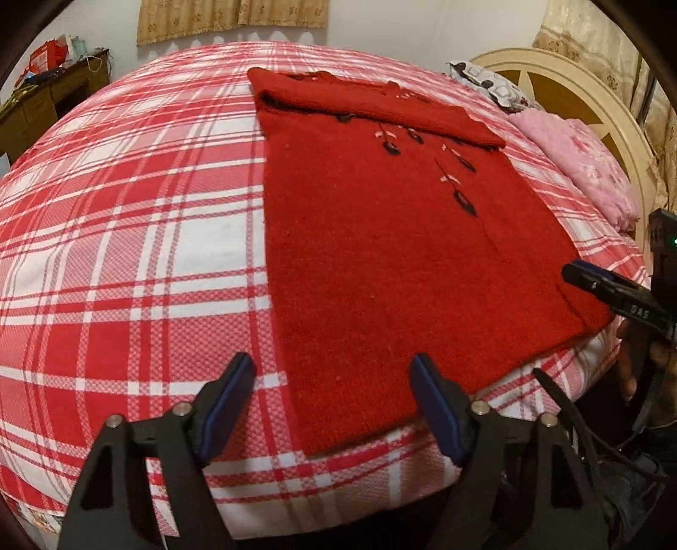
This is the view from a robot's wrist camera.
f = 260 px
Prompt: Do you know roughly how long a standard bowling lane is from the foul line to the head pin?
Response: It is about 18 metres, or 60 feet, from the foul line to the head pin.

Prompt: How far is the red knitted garment at (381,253) from where the picture was taken (cm)? Roughly is fine.
Response: About 15 centimetres

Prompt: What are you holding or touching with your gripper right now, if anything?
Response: My gripper is open and isn't holding anything.

Prompt: Taking 19 centimetres as the threshold, is the red-and-white plaid sheet at (126,236) beyond it from the camera? (yes/no)
Response: No

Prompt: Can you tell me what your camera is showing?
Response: A red knitted garment is laid out on a bed with a red-and-white plaid sheet, with pillows by a curved headboard, patterned curtains and a desk in the background, and another gripper held in a hand at the right.

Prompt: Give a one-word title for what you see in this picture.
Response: Bedroom

